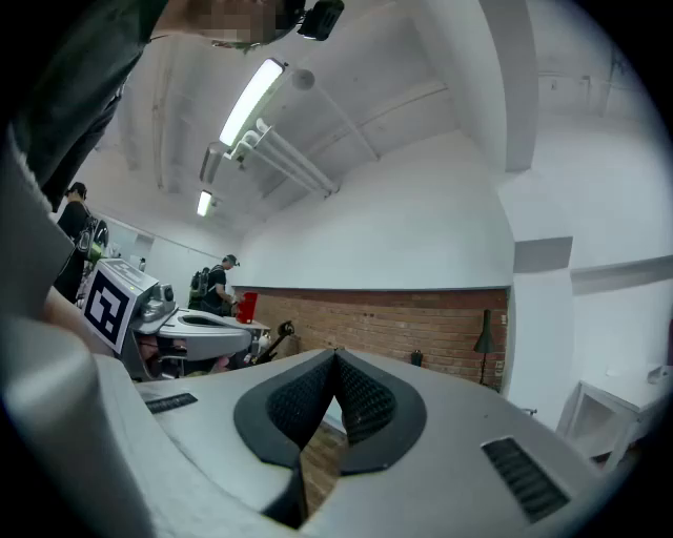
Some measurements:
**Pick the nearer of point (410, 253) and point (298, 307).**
That's point (410, 253).

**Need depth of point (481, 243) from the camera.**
Somewhere near 0.9 m.

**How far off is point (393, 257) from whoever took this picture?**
Its depth is about 1.3 m.

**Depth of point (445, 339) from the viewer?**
Roughly 1.0 m from the viewpoint.

